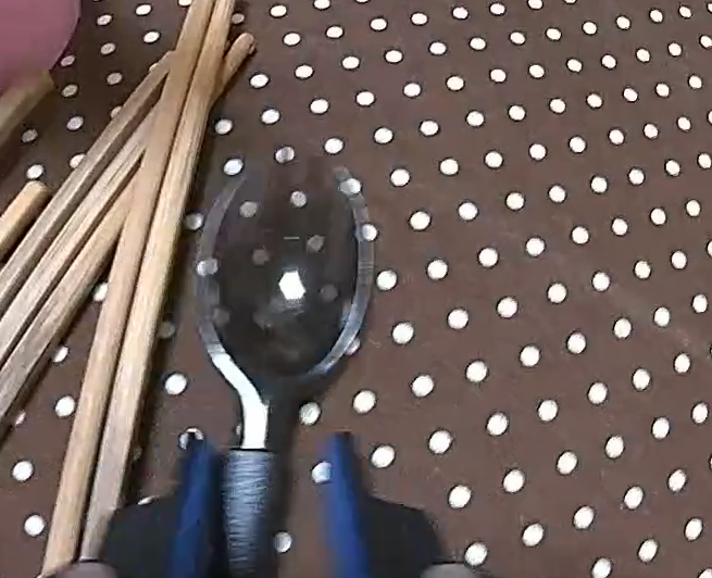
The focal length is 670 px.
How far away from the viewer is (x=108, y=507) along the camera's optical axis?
0.382 ft

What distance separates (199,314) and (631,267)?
0.100 meters

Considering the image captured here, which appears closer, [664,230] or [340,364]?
[340,364]

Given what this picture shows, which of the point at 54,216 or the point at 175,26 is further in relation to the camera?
the point at 175,26

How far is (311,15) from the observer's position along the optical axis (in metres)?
0.173

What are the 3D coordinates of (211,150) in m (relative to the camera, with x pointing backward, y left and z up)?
(-0.154, 0.034, 0.033)

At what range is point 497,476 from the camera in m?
0.131

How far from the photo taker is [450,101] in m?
0.164

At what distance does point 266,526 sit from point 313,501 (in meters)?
0.011

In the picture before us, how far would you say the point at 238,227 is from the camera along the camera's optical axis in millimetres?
141

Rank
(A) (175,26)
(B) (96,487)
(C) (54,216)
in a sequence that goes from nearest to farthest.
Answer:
1. (B) (96,487)
2. (C) (54,216)
3. (A) (175,26)

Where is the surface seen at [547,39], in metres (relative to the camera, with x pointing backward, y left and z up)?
(-0.176, -0.056, 0.070)

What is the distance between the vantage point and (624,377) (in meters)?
0.140

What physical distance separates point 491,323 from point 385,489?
0.042m

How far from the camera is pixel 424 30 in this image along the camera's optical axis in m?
0.173

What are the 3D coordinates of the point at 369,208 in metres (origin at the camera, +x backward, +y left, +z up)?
(-0.151, -0.003, 0.018)

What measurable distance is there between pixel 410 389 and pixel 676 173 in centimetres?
9.5

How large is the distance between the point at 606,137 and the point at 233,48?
99mm

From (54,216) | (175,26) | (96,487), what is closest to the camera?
(96,487)

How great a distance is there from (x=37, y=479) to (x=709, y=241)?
0.550ft

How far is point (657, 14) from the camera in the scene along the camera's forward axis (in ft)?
0.615

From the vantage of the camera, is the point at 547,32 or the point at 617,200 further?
the point at 547,32

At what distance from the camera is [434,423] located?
0.439 feet
